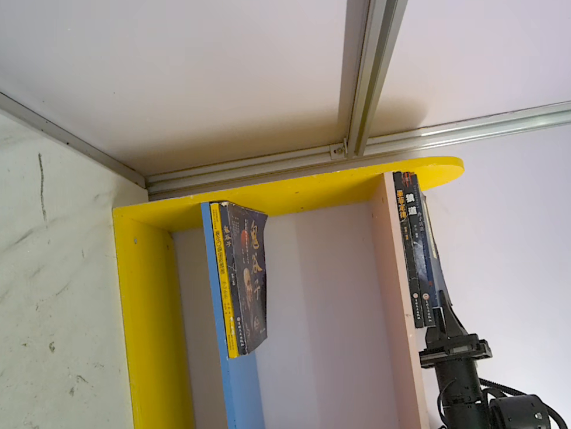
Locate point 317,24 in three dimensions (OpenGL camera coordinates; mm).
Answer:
(33, 174, -408)

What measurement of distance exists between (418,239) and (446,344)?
0.141m

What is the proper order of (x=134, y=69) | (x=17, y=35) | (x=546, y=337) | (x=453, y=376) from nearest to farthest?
1. (x=17, y=35)
2. (x=134, y=69)
3. (x=453, y=376)
4. (x=546, y=337)

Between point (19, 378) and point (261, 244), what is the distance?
15.99 inches

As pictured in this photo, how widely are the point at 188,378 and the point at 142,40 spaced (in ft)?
1.862

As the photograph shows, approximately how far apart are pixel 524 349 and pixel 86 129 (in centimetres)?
79.6

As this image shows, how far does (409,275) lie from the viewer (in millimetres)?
538

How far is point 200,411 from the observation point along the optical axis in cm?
74.1

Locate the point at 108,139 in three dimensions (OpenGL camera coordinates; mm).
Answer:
(-258, 99, -605)

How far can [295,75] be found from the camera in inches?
19.62

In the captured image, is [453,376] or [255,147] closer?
[453,376]

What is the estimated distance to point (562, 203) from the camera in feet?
2.341

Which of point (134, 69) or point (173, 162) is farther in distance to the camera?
point (173, 162)

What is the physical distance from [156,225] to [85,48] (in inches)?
13.36

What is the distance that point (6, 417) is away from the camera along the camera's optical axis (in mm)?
348

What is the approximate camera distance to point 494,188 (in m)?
0.732

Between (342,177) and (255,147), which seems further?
(255,147)

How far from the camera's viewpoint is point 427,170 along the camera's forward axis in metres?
0.580

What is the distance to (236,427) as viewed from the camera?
532mm

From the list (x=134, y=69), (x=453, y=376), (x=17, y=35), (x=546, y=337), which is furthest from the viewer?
(x=546, y=337)

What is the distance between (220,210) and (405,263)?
0.274m

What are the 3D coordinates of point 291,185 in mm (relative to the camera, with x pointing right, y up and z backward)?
(11, 38, -582)

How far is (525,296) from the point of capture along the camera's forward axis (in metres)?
0.699
